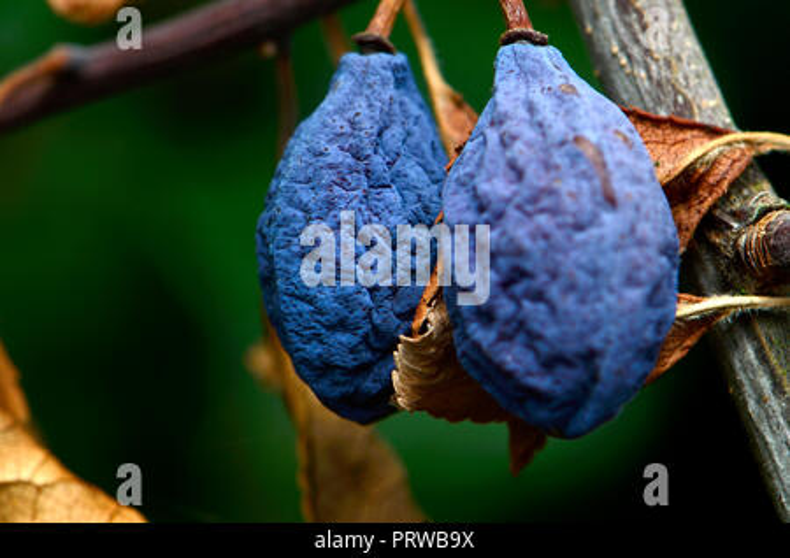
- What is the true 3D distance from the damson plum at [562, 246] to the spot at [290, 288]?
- 0.026 metres
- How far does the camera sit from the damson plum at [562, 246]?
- 0.103 metres
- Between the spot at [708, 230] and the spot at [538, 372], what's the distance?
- 0.024 metres
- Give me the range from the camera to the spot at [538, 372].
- 0.105 metres
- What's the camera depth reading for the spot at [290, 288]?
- 0.115 metres
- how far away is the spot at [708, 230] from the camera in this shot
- 0.118 metres
